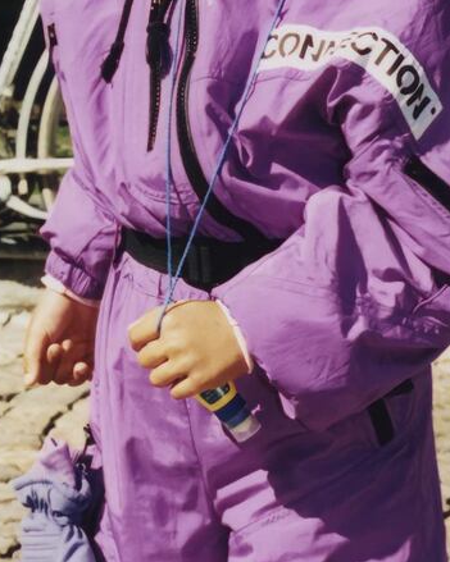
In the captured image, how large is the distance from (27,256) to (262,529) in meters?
3.79

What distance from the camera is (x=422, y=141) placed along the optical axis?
2.26 m

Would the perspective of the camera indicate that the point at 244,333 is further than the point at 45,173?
No

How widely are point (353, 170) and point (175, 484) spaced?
0.46 metres

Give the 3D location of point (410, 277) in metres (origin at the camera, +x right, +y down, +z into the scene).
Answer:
(0.20, 0.00, 2.25)

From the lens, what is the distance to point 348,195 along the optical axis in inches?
90.1

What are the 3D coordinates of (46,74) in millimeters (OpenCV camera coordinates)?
(-531, -614, 6161)

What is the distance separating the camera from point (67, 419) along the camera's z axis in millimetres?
5230

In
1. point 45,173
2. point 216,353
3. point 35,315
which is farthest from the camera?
point 45,173

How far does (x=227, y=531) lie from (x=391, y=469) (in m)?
0.21

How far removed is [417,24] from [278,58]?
16 centimetres

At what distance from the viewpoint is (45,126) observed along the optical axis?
6.06m

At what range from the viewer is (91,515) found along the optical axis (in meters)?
2.60

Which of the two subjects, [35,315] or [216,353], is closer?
[216,353]

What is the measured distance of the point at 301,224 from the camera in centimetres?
237

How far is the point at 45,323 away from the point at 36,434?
244cm

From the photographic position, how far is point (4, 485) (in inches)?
188

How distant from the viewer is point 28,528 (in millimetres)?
2606

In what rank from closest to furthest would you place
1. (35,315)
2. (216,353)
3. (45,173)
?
(216,353)
(35,315)
(45,173)

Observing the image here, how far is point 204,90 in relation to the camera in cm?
233

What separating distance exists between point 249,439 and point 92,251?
40cm

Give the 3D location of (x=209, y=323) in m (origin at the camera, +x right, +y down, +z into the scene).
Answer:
(-0.02, 0.05, 2.26)
